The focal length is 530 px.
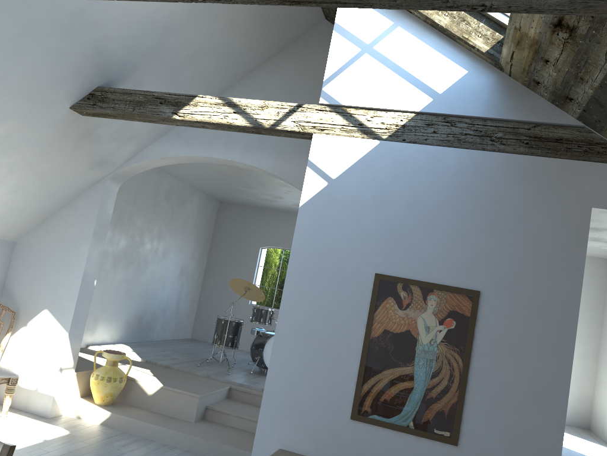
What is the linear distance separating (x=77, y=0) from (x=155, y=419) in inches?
170

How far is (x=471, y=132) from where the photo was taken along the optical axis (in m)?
3.88

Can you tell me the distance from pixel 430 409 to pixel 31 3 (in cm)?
399

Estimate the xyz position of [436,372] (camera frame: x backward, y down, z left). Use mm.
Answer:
(-3647, 993, -915)

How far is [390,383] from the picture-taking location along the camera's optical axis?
3.71m

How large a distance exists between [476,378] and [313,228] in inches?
61.5

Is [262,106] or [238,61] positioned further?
[238,61]

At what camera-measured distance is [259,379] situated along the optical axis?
773cm

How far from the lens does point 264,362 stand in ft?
26.3

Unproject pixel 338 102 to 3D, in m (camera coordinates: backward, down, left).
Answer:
(-4.17, -0.99, -0.28)

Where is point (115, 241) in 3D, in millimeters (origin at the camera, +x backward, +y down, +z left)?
(-8109, 206, 2885)

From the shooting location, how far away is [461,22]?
12.8 ft

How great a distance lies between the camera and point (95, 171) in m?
5.91

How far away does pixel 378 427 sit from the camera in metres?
3.68

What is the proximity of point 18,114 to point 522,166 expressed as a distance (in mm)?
4148

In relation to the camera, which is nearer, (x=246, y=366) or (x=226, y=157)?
(x=226, y=157)

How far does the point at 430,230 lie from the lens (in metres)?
3.82

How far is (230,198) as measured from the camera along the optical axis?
1064 cm

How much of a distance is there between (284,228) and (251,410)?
4916 millimetres

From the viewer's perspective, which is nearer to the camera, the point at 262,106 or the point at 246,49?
the point at 262,106

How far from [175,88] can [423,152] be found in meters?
2.79

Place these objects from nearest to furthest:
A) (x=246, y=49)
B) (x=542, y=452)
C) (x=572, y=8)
(x=572, y=8) < (x=542, y=452) < (x=246, y=49)

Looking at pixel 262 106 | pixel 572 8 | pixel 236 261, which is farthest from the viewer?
pixel 236 261
